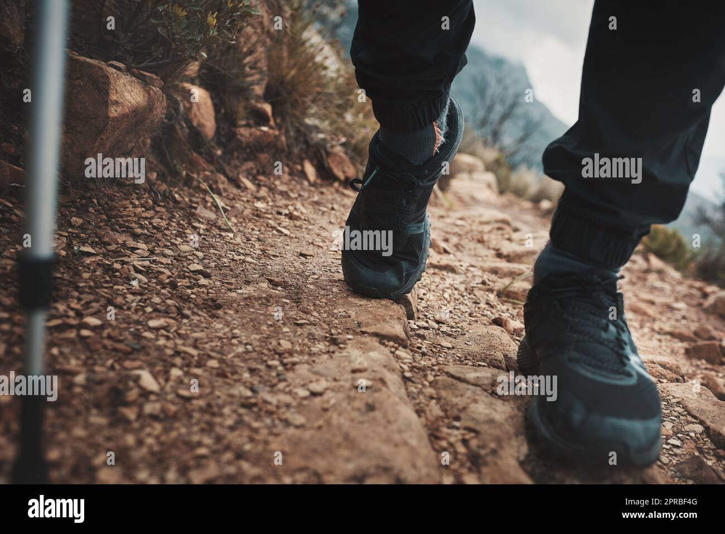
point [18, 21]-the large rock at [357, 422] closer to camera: large rock at [357, 422]
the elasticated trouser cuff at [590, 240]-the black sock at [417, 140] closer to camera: elasticated trouser cuff
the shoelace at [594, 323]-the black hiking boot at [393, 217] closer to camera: shoelace
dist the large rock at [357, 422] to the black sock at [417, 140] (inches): 14
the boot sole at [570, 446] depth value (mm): 540
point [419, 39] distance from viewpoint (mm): 610
